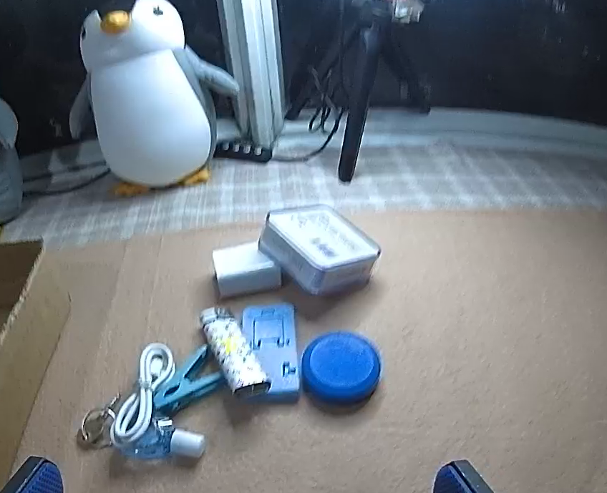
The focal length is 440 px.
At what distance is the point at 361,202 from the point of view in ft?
1.40

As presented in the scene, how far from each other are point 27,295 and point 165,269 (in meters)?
0.12

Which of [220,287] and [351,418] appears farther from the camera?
[220,287]

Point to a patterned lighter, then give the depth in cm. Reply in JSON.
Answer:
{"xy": [235, 355], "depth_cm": 26.1}

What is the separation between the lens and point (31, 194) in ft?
1.60

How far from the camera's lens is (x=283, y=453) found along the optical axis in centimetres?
23.0

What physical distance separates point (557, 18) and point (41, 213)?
0.71 meters

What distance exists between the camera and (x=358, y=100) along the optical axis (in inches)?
16.81

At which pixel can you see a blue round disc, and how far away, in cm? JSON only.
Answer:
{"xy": [341, 371], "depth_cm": 25.8}

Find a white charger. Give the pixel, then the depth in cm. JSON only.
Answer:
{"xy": [245, 270], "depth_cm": 31.7}

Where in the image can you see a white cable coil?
(142, 391)

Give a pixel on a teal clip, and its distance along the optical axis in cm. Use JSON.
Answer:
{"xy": [188, 386], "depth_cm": 25.2}

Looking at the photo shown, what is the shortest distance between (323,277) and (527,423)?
0.17 meters

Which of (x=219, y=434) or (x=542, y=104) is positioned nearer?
(x=219, y=434)

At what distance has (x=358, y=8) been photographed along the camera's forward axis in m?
0.40

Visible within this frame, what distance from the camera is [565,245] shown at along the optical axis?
0.38 metres

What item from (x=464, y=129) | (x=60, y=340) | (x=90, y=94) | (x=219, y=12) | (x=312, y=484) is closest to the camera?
(x=312, y=484)

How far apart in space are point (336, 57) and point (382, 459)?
39.9 centimetres

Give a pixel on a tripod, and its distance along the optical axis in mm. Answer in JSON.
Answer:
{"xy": [358, 94], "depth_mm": 425}

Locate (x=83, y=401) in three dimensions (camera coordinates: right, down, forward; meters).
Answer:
(-0.146, 0.099, 0.254)

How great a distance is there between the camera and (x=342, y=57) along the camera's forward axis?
17.61 inches

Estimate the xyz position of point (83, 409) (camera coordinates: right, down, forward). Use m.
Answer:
(-0.144, 0.104, 0.250)

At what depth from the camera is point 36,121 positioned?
0.49 metres
